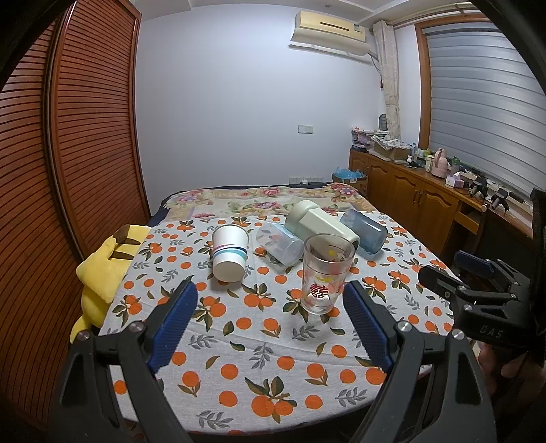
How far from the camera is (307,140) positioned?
220.6 cm

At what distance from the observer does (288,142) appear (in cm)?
218.3

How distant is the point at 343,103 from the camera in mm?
2043

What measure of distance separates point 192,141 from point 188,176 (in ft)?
1.28

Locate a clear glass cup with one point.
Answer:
[324,274]

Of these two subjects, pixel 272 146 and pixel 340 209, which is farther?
pixel 272 146

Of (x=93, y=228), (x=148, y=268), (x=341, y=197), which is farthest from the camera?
(x=341, y=197)

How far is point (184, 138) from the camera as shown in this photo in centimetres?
193.5

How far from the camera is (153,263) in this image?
14.35 inches

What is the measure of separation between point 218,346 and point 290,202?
1.16 meters

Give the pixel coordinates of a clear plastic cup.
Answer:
[280, 243]

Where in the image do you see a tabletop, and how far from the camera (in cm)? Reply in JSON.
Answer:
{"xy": [239, 371], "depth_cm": 20.0}

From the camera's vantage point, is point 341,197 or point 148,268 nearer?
point 148,268

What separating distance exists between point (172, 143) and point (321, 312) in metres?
2.24

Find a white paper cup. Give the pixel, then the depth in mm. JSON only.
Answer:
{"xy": [229, 253], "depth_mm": 322}

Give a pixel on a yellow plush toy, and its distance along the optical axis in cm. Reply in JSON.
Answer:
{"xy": [101, 269], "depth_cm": 41.3}

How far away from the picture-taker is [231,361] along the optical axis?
21.2 cm

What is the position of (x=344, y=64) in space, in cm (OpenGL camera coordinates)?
(85.9, 190.2, -179.5)

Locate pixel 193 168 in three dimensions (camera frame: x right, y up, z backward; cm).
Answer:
(-84.0, 63.4, -211.0)

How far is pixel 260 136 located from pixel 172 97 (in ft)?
3.47

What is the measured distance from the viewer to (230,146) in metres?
2.08

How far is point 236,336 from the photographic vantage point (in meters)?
0.24
